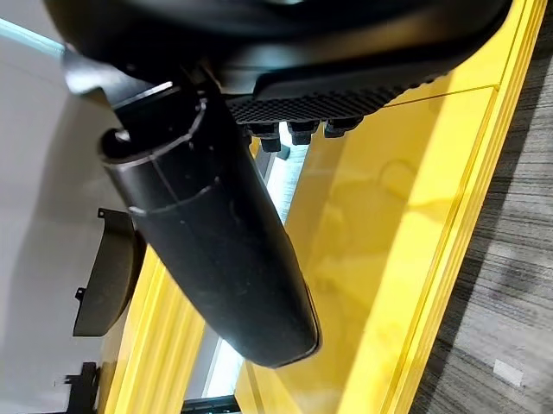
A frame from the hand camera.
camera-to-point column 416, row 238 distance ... 39.1 centimetres
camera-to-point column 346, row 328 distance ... 46.2 centimetres
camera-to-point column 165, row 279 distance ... 19.8 centimetres
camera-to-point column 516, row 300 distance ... 45.3 centimetres
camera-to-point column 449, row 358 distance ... 51.4 centimetres
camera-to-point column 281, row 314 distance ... 7.6 centimetres
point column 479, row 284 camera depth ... 50.5 centimetres
